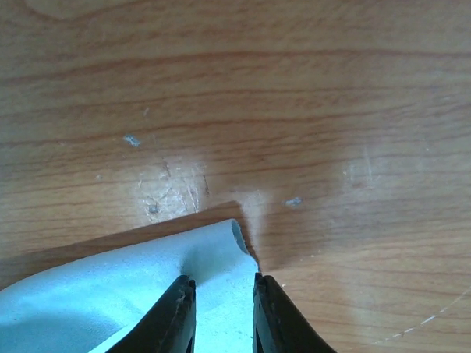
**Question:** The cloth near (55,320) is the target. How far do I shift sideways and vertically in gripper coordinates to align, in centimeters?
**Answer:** Left: 6.4 cm, down: 2.5 cm

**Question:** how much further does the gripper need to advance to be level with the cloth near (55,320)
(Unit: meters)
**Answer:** Approximately 0.006 m

